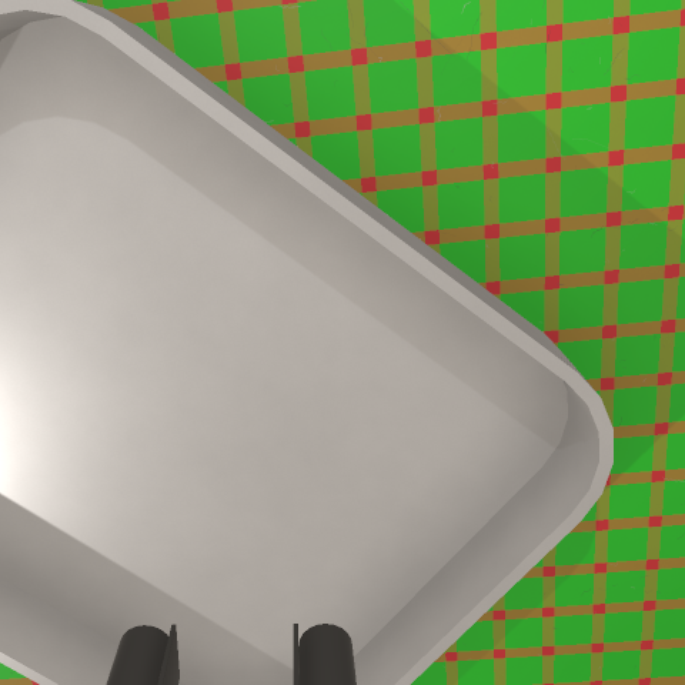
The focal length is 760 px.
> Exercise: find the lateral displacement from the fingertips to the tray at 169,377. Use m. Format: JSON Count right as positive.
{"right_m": -0.047}
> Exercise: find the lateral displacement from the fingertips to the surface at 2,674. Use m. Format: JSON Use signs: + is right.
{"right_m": -0.148}
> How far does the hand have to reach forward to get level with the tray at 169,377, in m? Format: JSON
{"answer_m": 0.224}
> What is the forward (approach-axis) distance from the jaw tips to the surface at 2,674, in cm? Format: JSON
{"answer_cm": 23.9}
